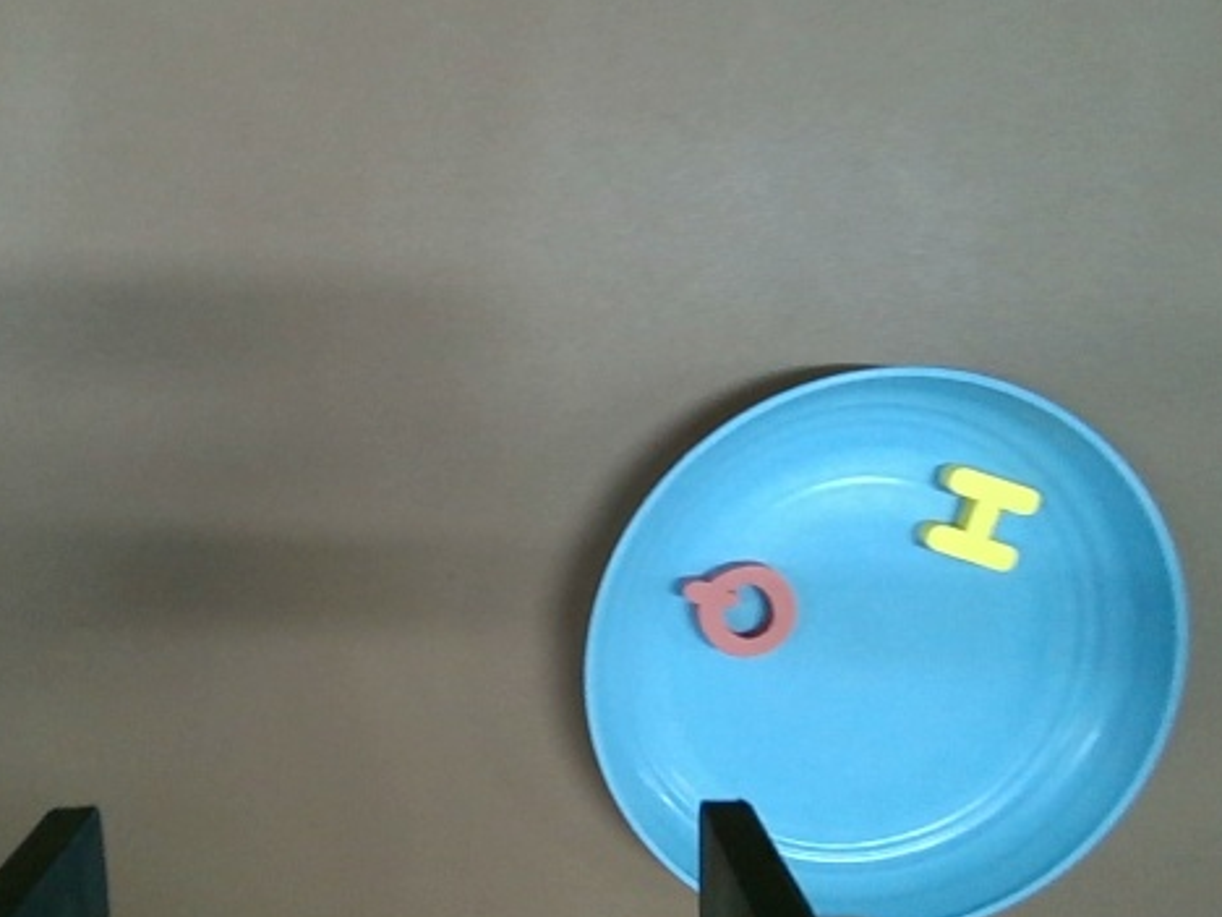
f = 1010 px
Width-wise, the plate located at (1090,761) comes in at 195 mm.
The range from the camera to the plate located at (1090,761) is 342 mm.
